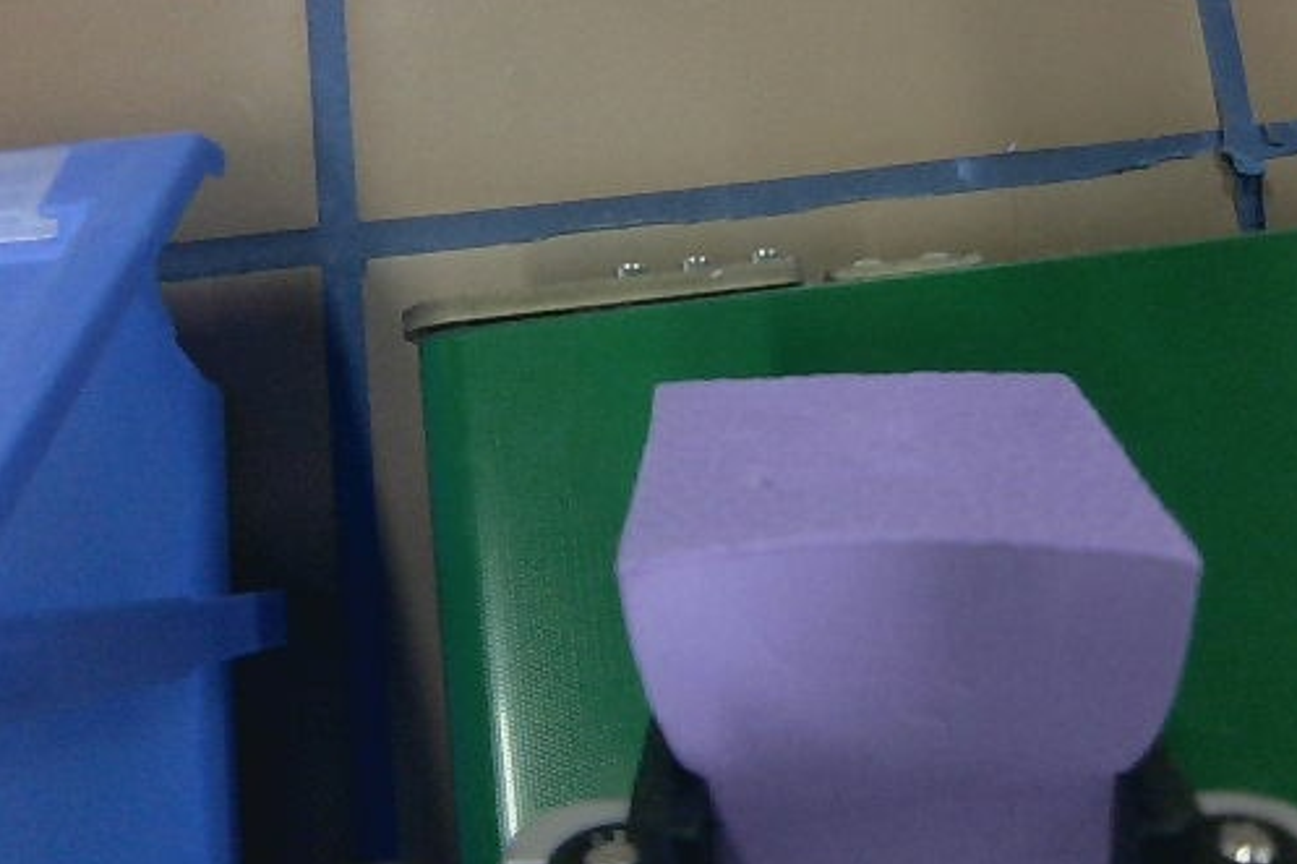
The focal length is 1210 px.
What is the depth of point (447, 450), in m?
0.239
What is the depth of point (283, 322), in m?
0.305
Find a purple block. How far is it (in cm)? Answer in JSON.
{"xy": [906, 591], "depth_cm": 12.2}
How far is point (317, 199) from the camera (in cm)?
31.1
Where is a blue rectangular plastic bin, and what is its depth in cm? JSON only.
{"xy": [100, 625], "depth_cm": 20.8}
